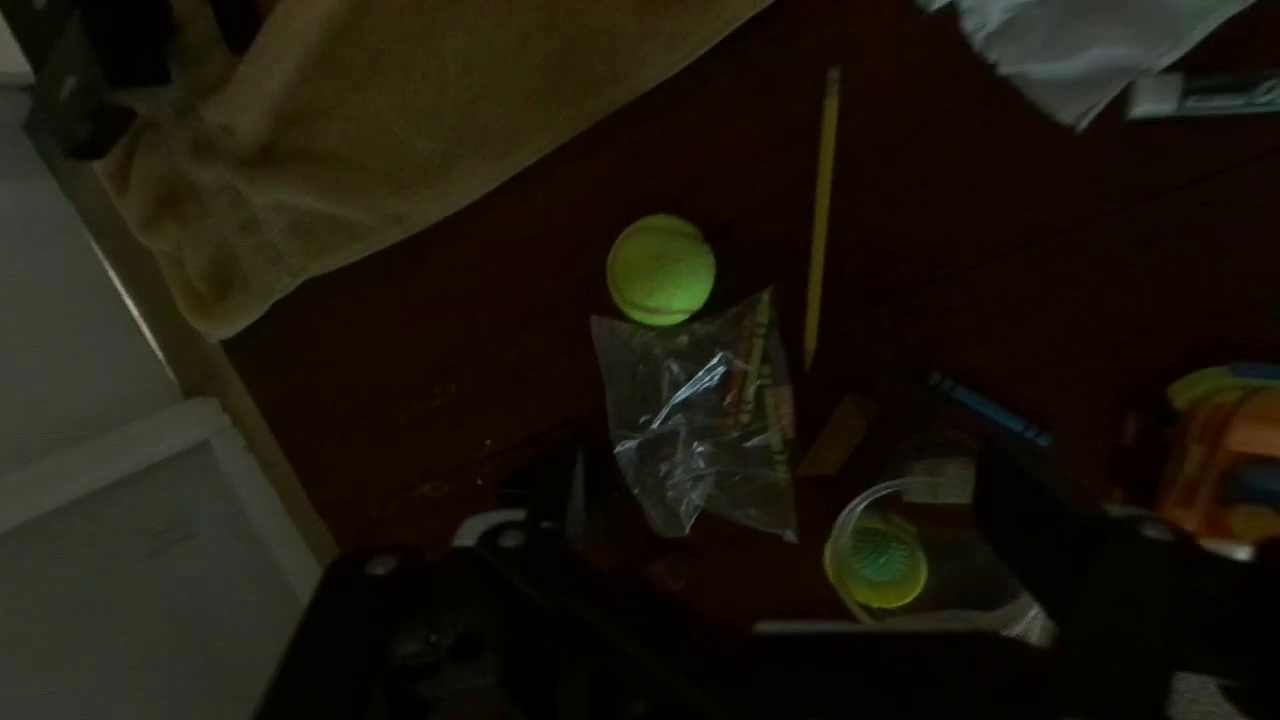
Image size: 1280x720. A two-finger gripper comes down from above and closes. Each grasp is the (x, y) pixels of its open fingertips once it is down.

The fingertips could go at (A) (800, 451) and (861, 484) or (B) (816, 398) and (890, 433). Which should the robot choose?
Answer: B

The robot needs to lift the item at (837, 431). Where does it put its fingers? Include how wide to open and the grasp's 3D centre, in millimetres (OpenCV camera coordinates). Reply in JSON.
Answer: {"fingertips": [[808, 418], [869, 454]], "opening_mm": 42, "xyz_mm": [121, 45, 454]}

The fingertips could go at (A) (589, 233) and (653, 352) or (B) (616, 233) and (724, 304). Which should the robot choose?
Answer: B

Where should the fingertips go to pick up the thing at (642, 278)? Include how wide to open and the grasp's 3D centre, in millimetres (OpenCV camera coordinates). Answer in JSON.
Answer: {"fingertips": [[634, 204], [701, 328]], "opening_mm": 83, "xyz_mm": [15, -57, 432]}

